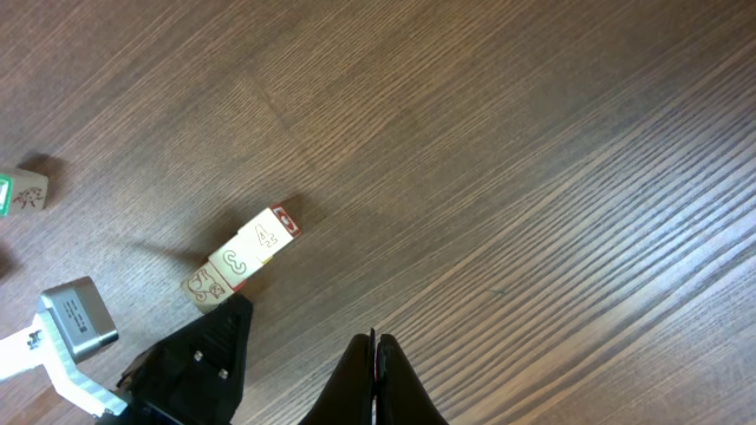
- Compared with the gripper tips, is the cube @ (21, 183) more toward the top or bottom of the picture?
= top
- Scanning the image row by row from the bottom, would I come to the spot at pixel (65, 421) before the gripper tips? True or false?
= true
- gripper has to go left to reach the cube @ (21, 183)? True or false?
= true
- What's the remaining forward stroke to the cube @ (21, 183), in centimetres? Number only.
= 19.4
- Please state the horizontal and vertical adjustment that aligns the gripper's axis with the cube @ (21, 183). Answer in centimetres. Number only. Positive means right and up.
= [-26.6, -2.8]
